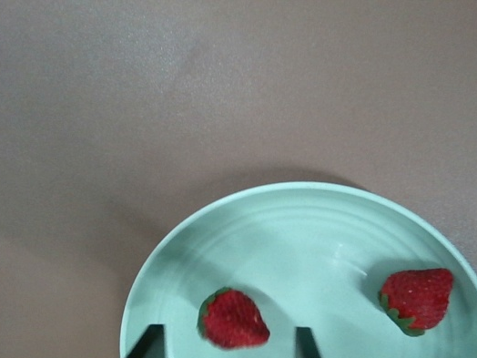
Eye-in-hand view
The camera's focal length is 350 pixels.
### With col = 1 - int(2 * x / width), which index would the strawberry at pixel (413, 296) get, column 1 or column 0?
column 0

### If a curtain were drawn across the photo starting from the left edge, would the plate at pixel (312, 250) be hidden before the centre is?
no

